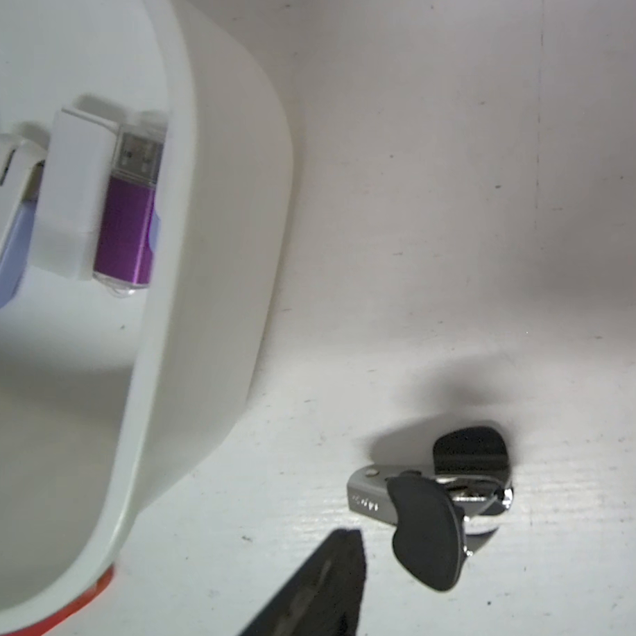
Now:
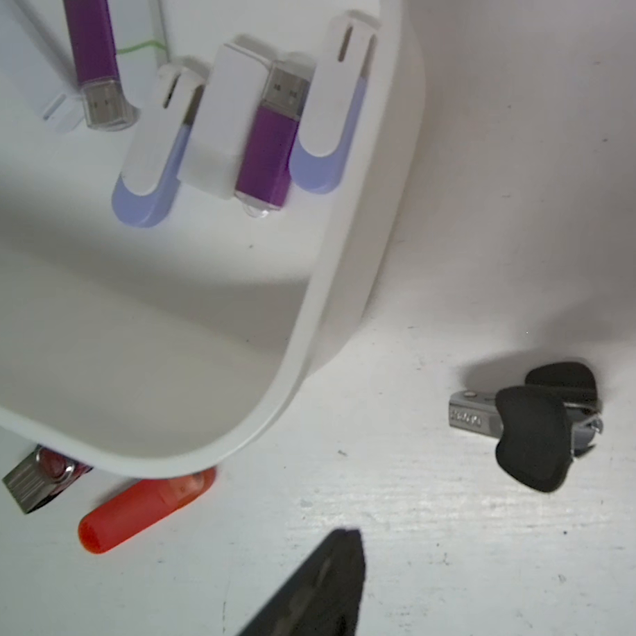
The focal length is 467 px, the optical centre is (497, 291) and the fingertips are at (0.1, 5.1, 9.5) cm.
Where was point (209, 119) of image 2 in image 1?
[51, 195]
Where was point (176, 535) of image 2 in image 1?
out of view
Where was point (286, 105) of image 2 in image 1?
[139, 174]
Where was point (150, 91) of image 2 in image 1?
out of view
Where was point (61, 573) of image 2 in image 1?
out of view
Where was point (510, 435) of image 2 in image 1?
[404, 529]
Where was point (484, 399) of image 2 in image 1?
[382, 482]
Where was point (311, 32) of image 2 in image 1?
[157, 90]
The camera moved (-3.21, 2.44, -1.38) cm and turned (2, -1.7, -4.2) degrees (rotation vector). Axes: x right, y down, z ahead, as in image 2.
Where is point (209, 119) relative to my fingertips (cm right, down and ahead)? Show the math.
Match in image 1: (51, 195)
Lens distortion: small
Corrected for the turn = (51, 195) rotated by (-2, 1.7, 4.2) degrees = (87, 183)
Parallax in x = 87 − 209 = -122 px
Pixels from centre = 87 − 497 = -410 px
Depth = (focal length × move right − pixels from centre × move ahead) ÷ parallax = (467 × (-3.21) − (-410) × (-1.38)) ÷ (-122) = (-1499.07 − 565.8) ÷ (-122) = -2064.87 ÷ (-122) = 16.9 cm
Right of the camera ≈ -10.4 cm
Down from the camera ≈ -5.8 cm
Offset = (right, down, depth) − fingertips = (-10.4, -5.8, 16.9) − (0.1, 5.1, 9.5) = (-10.5, -10.9, 7.4) cm
Between the fingers? no
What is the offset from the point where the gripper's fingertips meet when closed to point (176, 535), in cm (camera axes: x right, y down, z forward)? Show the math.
Match in image 1: out of view, so can't triangulate
Depth by eye ≈ 19.5 cm
Right of the camera ≈ -13.4 cm
Down from the camera ≈ 9.5 cm
Offset = (right, down, depth) − fingertips = (-13.4, 9.5, 19.5) − (0.1, 5.1, 9.5) = (-13.5, 4.4, 10.0) cm
Between the fingers? no
